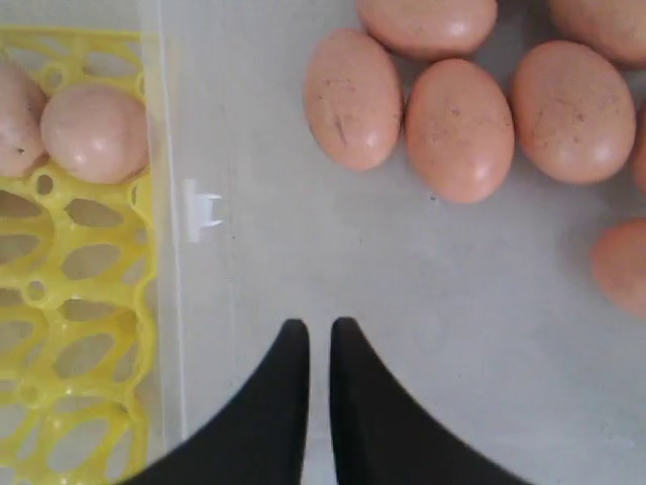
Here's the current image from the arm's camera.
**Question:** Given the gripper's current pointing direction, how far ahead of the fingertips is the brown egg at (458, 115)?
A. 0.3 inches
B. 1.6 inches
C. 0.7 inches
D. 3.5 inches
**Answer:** D

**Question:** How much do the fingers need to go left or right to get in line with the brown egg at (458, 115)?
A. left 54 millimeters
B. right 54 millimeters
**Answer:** B

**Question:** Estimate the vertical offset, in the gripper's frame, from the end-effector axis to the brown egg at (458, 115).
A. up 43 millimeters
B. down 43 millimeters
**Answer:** A

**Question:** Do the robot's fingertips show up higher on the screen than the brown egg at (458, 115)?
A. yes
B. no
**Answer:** B

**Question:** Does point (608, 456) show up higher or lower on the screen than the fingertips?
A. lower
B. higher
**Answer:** A

